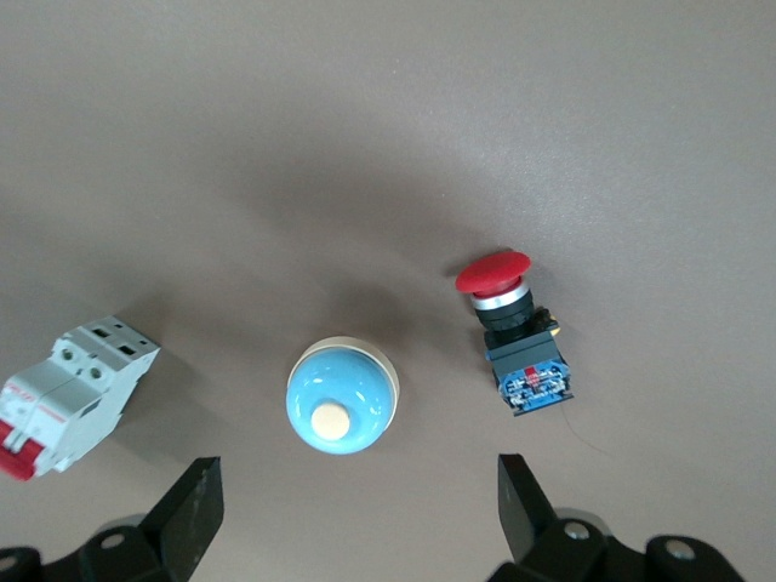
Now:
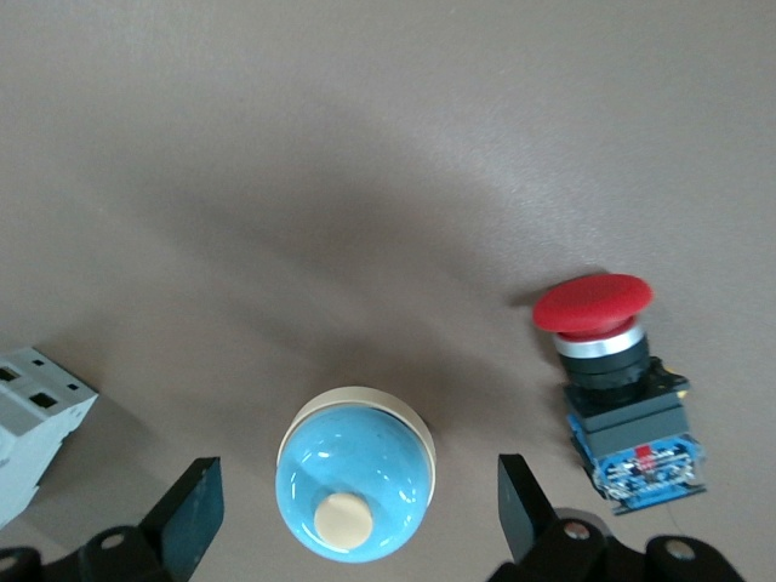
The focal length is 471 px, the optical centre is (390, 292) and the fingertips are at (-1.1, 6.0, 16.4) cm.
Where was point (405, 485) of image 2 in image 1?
[374, 403]
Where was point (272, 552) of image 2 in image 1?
[286, 456]
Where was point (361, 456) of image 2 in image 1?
[343, 381]
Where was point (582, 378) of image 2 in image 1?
[487, 323]
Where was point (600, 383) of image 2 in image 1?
[498, 326]
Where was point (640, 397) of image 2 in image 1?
[527, 334]
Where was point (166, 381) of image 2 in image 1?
[207, 336]
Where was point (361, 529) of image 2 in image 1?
[342, 426]
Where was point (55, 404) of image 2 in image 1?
[134, 353]
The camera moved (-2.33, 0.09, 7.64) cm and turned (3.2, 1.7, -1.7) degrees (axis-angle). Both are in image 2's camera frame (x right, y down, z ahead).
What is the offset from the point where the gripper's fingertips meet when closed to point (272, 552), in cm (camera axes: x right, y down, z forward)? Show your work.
Same point in image 1: (286, 456)
Lens distortion: small
With the camera's turn undone = (286, 456) rotated by (-3.2, -1.7, 1.7) degrees = (263, 484)
Disparity in y = 484 - 552 = -68 px
Pixels from centre = 484 - 292 = 192 px
Depth = (focal length * move down - pixels from centre * move ahead) / disparity = (471 * 0.09 - 192 * 7.64) / (-68) = (42.39 - 1466.88) / (-68) = -1424.49 / (-68) = 20.9 cm
Right of the camera = (x - centre x) * depth / focal length = (272 - 390) * 20.9 / 471 = -5.2 cm
Down from the camera = (y - centre y) * depth / focal length = (552 - 292) * 20.9 / 471 = 11.5 cm
From the fingertips = (right, down, depth) - fingertips = (-5.2, 11.5, 20.9) - (-1.1, 6.0, 16.4) = (-4.1, 5.5, 4.5) cm
Would closing now pinch that exact spot? no
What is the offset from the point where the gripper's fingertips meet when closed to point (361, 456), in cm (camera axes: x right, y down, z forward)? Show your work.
Same point in image 1: (343, 381)
Lens distortion: small
With the camera's turn undone = (343, 381) rotated by (-3.2, -1.7, 1.7) degrees = (325, 407)
Disparity in y = 407 - 456 = -49 px
Pixels from centre = 407 - 292 = 115 px
Depth = (focal length * move down - pixels from centre * move ahead) / disparity = (471 * 0.09 - 115 * 7.64) / (-49) = (42.39 - 878.6) / (-49) = -836.21 / (-49) = 17.1 cm
Right of the camera = (x - centre x) * depth / focal length = (361 - 390) * 17.1 / 471 = -1.1 cm
Down from the camera = (y - centre y) * depth / focal length = (456 - 292) * 17.1 / 471 = 6.0 cm
From the fingertips = (right, down, depth) - fingertips = (-1.1, 6.0, 17.1) - (-1.1, 6.0, 16.4) = (0.0, 0.0, 0.7) cm
Would closing now pinch that exact spot? maybe
